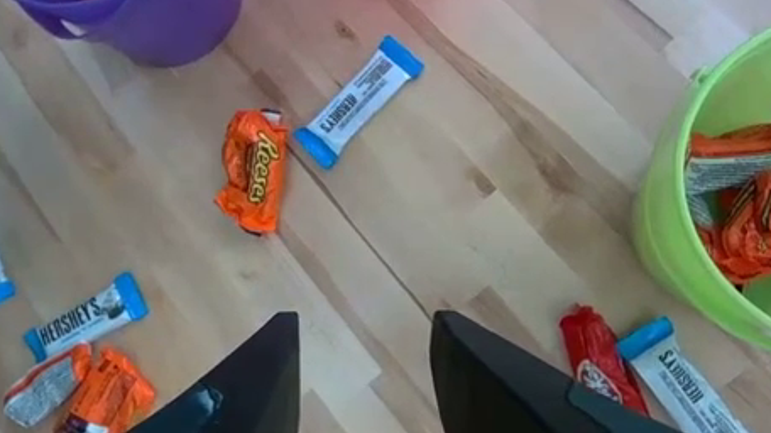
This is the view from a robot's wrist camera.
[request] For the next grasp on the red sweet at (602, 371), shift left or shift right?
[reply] Right.
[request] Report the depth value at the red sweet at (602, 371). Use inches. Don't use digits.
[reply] Twelve inches.
